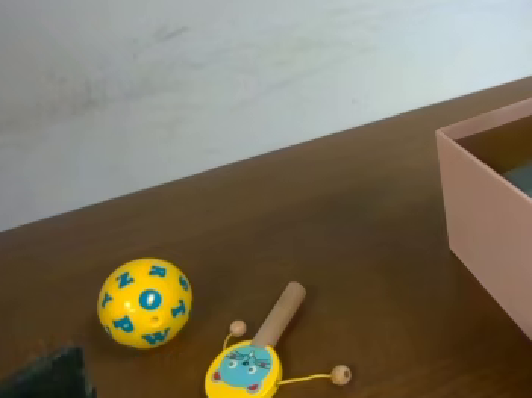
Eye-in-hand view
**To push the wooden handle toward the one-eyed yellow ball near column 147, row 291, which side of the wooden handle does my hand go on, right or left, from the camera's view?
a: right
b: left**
a: right

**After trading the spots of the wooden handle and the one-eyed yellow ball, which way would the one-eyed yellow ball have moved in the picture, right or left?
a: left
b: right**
b: right

